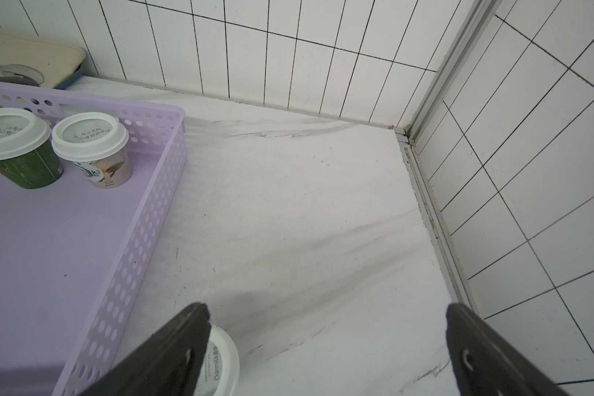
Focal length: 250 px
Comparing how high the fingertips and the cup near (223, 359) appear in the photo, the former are higher.
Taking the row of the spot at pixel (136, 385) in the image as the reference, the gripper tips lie above it.
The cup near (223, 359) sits 159 mm from the gripper's fingertips.
